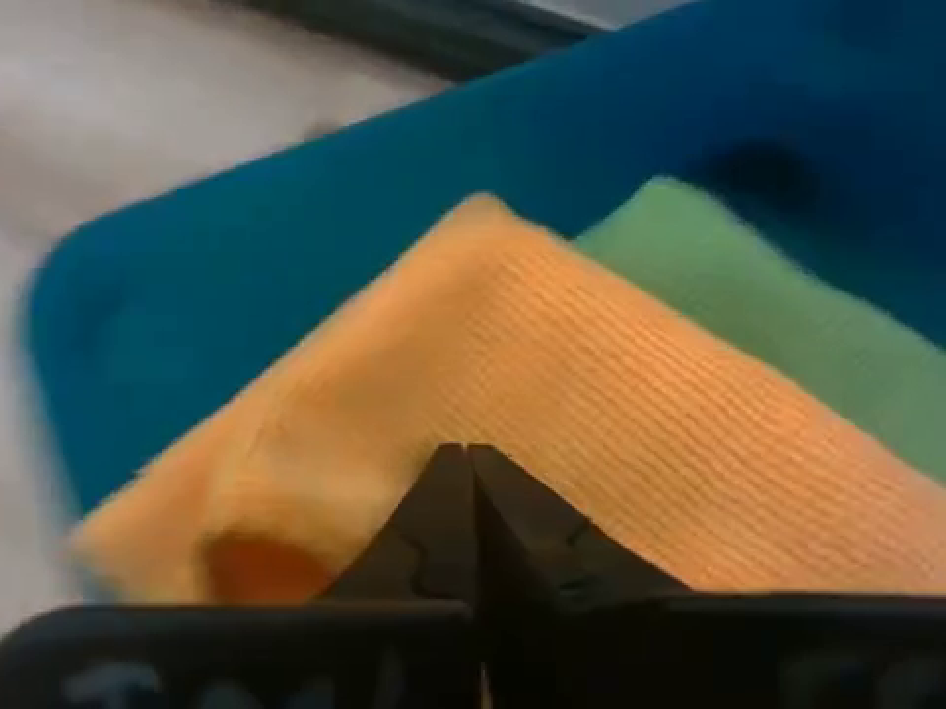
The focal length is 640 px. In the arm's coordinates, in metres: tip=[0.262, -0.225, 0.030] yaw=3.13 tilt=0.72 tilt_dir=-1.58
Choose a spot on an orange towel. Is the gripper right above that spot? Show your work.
Orange towel: pixel (558, 394)
Spot straight below the gripper: (444, 504)
Error right in the picture ≈ 0.014 m
Error up in the picture ≈ 0.009 m
Picture right, in the arm's axes = (cos(yaw), sin(yaw)) = (cos(3.13), sin(3.13)) = (-1.000, 0.012)
Picture up, in the arm's axes = (-sin(yaw), cos(yaw)) = (-0.012, -1.000)
Move = error right × picture right + error up × picture up = 0.014 × (-1.000, 0.012) + 0.009 × (-0.012, -1.000) = (-0.014, -0.009) m
Target = tip + move = (0.262, -0.225) + (-0.014, -0.009) = (0.248, -0.234) m
Length of the move = √((-0.014)² + (-0.009)²) = 0.017 m
Lined up (within 0.02 m)? 0.017 < 0.02, so yes
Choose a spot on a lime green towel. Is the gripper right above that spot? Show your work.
Lime green towel: pixel (793, 337)
Spot straight below the gripper: (444, 504)
Error right in the picture ≈ 0.063 m
Error up in the picture ≈ 0.024 m
Picture right, in the arm's axes = (cos(yaw), sin(yaw)) = (cos(3.13), sin(3.13)) = (-1.000, 0.012)
Picture up, in the arm's axes = (-sin(yaw), cos(yaw)) = (-0.012, -1.000)
Move = error right × picture right + error up × picture up = 0.063 × (-1.000, 0.012) + 0.024 × (-0.012, -1.000) = (-0.063, -0.023) m
Target = tip + move = (0.262, -0.225) + (-0.063, -0.023) = (0.199, -0.248) m
Length of the move = √((-0.063)² + (-0.023)²) = 0.067 m
Lined up (within 0.02 m)? 0.067 ≥ 0.02, so no
